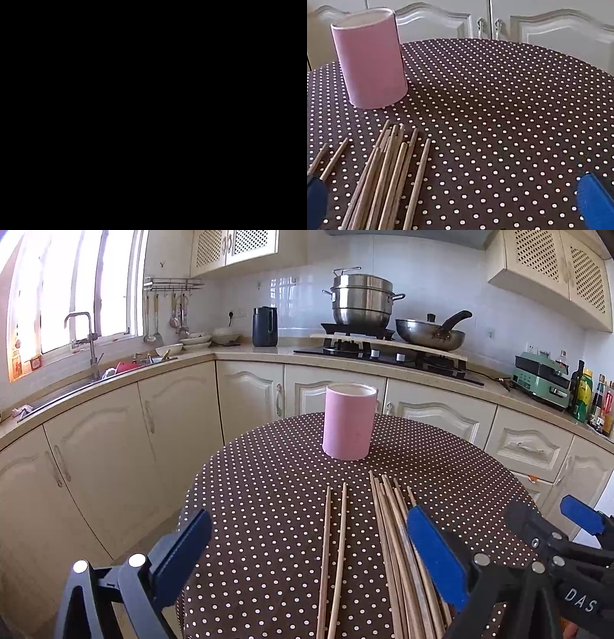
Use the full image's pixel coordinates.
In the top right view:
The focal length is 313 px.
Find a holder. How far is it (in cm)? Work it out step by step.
Position in the image: (370, 60)
Endpoints: (340, 65), (401, 53)
Size in the image = √((401 − 340)² + (65 − 53)²) = 62 px
Actual size ≈ 7.7 cm
Distance = focal length × actual size / size in the image = 313 × 7.7 / 62 = 38.9 cm
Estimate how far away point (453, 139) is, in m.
0.320
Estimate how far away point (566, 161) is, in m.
0.273
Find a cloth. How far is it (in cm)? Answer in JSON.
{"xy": [527, 131], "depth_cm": 32.0}
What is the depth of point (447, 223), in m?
0.229
